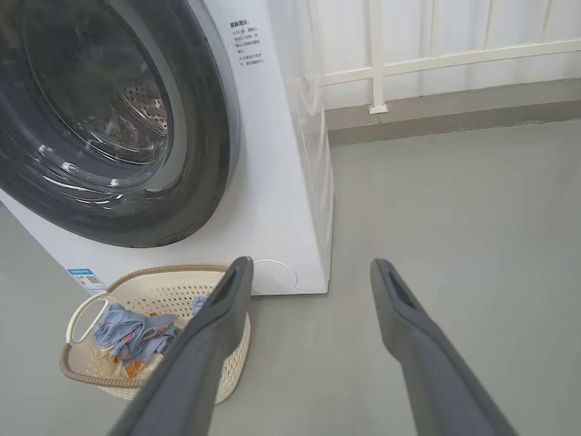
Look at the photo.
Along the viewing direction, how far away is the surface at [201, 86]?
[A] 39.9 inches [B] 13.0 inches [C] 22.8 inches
B
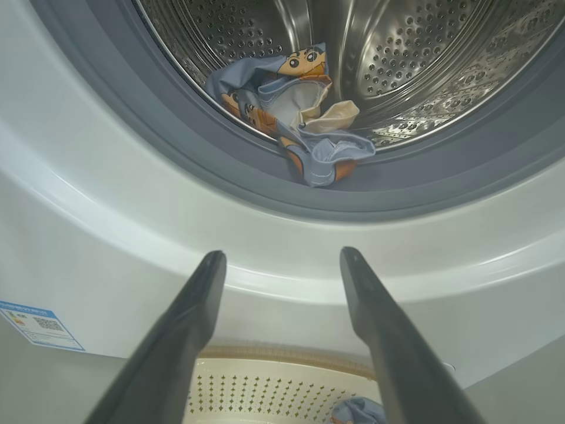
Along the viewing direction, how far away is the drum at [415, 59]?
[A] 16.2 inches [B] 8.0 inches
A
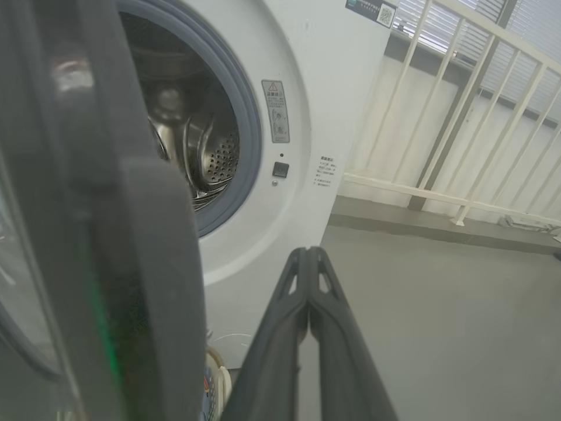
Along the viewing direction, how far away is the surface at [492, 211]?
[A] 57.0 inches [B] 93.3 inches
A
